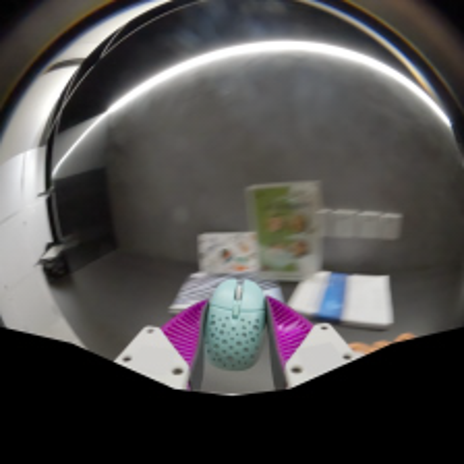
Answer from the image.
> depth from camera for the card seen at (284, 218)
Along the camera's viewing axis, the card seen at (284, 218) is 21in out.
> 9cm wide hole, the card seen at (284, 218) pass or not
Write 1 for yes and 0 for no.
0
